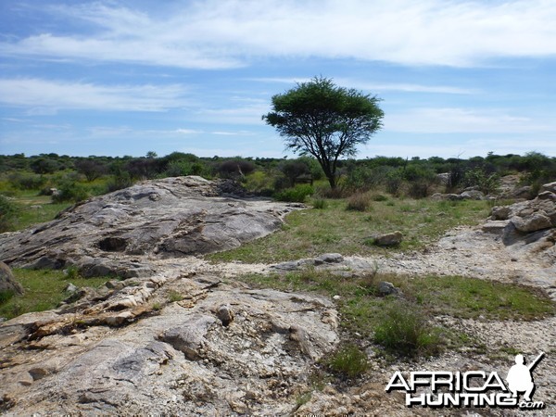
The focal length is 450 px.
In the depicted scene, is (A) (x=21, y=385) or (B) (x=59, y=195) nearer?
(A) (x=21, y=385)

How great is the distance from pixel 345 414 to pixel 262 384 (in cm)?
92

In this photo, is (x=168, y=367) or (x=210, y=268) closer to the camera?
(x=168, y=367)

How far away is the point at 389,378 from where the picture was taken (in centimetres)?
504

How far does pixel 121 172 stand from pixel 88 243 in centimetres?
1728

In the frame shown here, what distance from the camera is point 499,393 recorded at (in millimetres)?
4734

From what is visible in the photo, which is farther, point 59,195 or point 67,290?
point 59,195

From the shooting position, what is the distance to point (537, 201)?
41.9ft

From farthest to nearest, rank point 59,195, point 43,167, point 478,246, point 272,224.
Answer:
point 43,167
point 59,195
point 272,224
point 478,246

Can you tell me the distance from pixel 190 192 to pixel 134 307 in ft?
38.4

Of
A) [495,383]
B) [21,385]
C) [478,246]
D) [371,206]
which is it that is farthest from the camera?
[371,206]

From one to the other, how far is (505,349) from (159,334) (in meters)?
4.29

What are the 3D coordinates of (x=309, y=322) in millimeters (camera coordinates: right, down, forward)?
(429, 1567, 6195)

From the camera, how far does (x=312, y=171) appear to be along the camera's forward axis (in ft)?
96.3

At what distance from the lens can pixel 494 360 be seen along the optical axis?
5.45 meters

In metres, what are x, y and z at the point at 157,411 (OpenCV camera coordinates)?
(-1.07, 1.80, 3.97)

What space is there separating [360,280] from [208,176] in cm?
1716

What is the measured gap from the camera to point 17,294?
821 cm

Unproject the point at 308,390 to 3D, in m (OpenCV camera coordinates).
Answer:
(0.32, 1.93, 4.75)

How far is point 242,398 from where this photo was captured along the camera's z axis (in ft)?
14.6

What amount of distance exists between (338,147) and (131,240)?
14.5 metres

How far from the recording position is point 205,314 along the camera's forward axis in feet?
18.7

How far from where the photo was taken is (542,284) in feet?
26.4
